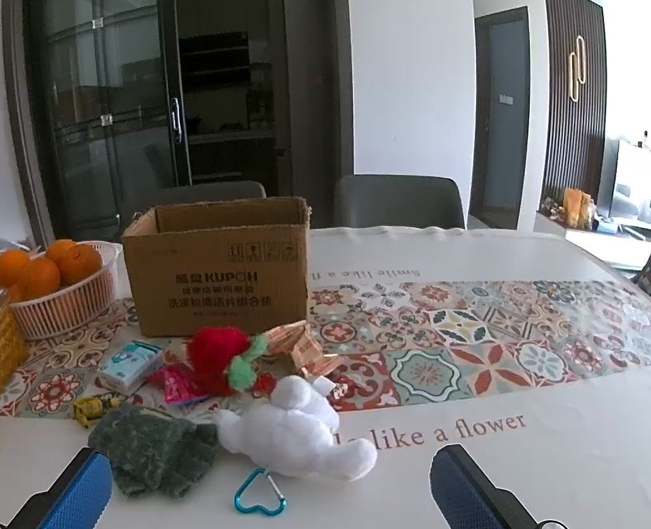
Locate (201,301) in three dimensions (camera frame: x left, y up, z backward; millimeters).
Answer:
(157, -45, -473)

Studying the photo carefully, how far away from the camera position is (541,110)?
8.353 feet

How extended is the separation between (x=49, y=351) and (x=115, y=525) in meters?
0.335

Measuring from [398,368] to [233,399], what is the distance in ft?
0.646

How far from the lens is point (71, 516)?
0.063 meters

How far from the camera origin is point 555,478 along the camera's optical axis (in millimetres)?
295

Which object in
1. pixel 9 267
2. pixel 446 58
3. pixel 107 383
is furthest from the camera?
pixel 446 58

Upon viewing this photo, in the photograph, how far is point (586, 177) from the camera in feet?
8.755

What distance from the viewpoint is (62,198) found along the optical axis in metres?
1.617

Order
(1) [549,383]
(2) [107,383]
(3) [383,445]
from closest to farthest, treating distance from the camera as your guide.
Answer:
(3) [383,445]
(2) [107,383]
(1) [549,383]

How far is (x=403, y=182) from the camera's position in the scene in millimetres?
1029

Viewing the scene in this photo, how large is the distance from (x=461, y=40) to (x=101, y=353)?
1851mm

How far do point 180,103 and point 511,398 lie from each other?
5.527 feet

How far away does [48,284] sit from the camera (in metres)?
0.464

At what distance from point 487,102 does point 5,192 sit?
12.897ft

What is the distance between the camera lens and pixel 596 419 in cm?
36.4

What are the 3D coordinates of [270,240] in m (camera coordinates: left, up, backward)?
(0.063, 0.029, -0.448)

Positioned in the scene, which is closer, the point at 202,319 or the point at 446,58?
the point at 202,319

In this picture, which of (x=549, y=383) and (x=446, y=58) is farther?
(x=446, y=58)

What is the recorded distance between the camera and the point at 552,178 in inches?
104.66

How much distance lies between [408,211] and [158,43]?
4.401ft

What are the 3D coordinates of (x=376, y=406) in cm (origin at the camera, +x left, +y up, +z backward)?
(-5.6, -14.8, -39.1)

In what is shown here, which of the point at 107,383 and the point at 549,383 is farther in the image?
the point at 549,383
